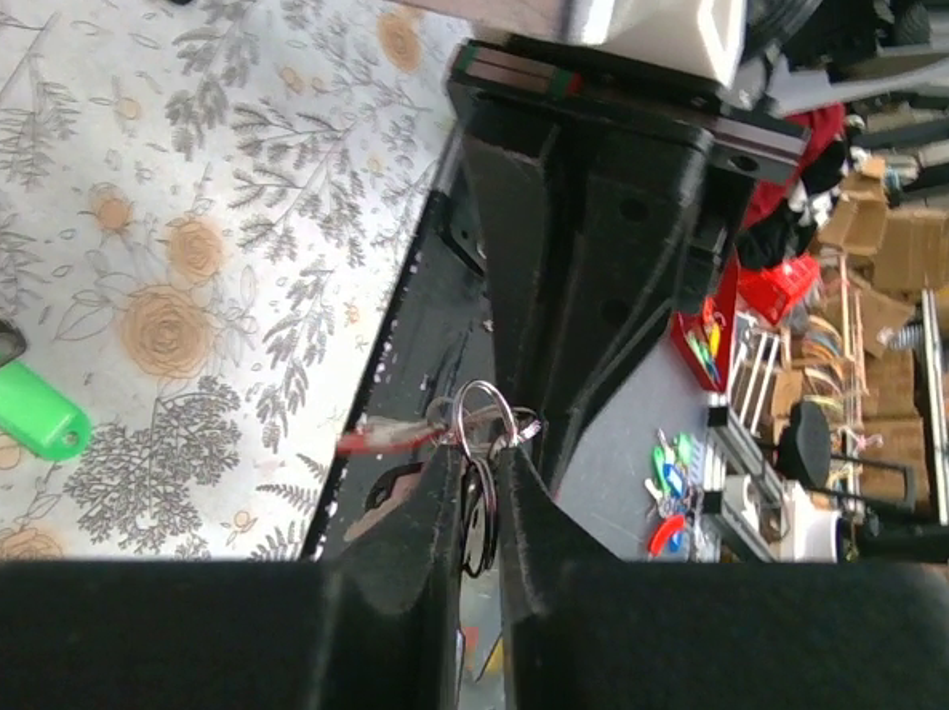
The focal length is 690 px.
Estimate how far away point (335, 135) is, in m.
0.391
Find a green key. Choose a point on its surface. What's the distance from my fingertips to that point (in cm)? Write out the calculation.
Where the fingertips would meet: pixel (484, 452), depth ≈ 14.9 cm
Green key: pixel (8, 397), depth ≈ 24.3 cm
Forward = object depth - fingertip depth = 24.3 - 14.9 = 9.4 cm
Right of the fingertips ≈ -17.1 cm
Down from the fingertips ≈ -0.7 cm
Straight-line distance = √(forward² + right² + down²) = √(9.4² + (-17.1)² + (-0.7)²) = 19.5 cm
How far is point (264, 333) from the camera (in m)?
0.339
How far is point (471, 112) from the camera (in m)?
0.150
